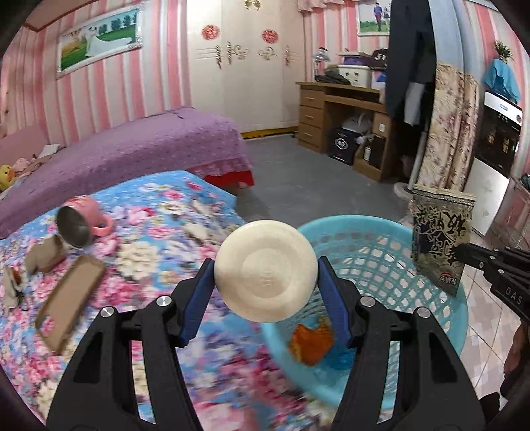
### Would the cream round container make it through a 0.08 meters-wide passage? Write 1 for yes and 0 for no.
1

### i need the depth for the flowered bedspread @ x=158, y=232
0.248 meters

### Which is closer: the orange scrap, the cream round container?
the cream round container

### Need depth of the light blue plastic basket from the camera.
0.270 meters

